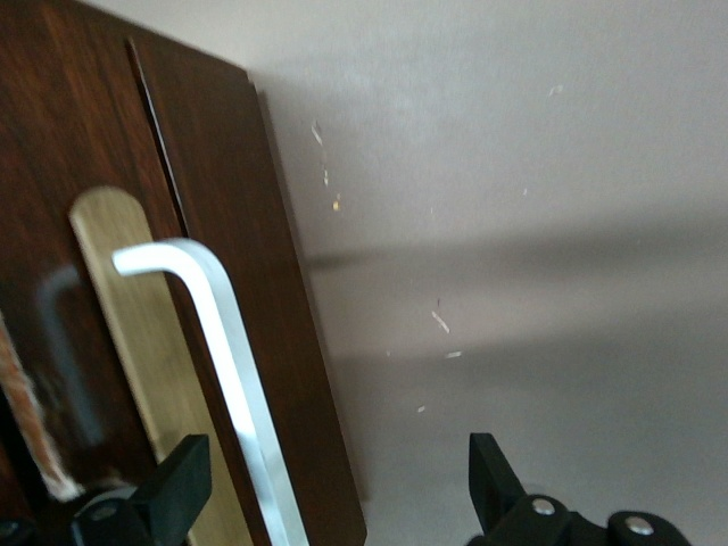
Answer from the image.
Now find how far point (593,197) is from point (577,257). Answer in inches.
1.4in
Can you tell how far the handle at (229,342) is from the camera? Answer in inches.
5.7in
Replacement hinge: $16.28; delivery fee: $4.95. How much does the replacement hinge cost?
$16.28
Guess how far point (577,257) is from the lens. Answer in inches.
10.2in
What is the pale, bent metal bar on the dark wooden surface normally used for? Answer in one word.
Pulling
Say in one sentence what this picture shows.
It shows a close, tilted view of a metal handle on dark brown wood beside a scuffed grey wall, with your black gripper fingers at the bottom.
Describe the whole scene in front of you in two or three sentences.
A dark brown wood-grain door or panel stands on the left, with a pale silvery bar handle and a lighter tan strip behind it. To the right is a plain grey wall with soft shadows and several small chips or marks. Two black gripper fingers reach in from the bottom edge.
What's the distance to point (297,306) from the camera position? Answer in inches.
11.0in
